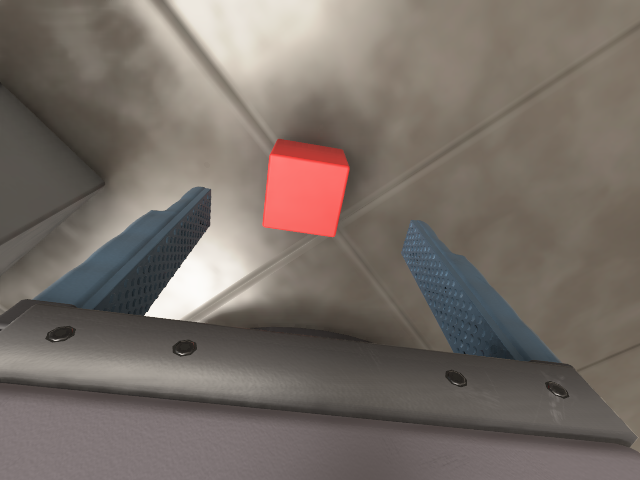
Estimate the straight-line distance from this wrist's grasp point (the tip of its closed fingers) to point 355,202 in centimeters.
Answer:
7.4

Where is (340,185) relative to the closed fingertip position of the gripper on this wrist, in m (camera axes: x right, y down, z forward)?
(0.019, -0.023, 0.004)

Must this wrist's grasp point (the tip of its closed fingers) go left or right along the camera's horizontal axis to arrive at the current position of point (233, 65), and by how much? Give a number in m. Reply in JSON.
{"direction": "left", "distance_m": 0.052}

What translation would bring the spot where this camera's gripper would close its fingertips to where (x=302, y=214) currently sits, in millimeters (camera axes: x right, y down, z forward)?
(-6, -6, 13)

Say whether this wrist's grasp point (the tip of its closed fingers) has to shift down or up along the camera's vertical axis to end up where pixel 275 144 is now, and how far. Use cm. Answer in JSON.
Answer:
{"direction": "up", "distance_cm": 5.4}

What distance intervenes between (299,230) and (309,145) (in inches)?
2.51

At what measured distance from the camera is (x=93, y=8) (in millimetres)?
209

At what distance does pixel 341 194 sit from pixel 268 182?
0.153ft

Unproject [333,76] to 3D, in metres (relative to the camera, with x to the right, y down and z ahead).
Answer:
(0.009, -0.111, 0.229)

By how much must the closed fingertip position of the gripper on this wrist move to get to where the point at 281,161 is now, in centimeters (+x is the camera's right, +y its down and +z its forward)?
(-1.8, -3.7, -0.3)

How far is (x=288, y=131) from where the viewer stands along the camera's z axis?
9.64 inches

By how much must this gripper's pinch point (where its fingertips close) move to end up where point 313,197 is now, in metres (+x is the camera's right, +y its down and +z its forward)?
(0.002, -0.016, 0.008)

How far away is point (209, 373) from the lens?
64mm

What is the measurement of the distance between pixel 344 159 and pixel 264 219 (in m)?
0.066

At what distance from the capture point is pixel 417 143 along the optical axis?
0.251 metres

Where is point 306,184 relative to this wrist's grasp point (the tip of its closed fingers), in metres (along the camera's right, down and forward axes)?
(-0.003, -0.024, 0.004)

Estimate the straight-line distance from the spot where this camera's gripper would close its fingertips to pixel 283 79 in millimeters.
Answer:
102

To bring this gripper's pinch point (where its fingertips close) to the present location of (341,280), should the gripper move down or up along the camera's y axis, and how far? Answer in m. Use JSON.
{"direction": "down", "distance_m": 0.048}

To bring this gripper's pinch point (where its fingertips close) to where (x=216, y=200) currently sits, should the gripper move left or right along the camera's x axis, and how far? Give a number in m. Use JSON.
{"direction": "left", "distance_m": 0.077}

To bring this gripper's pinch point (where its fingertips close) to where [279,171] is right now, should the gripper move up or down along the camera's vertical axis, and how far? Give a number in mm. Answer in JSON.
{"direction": "up", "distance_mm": 31}
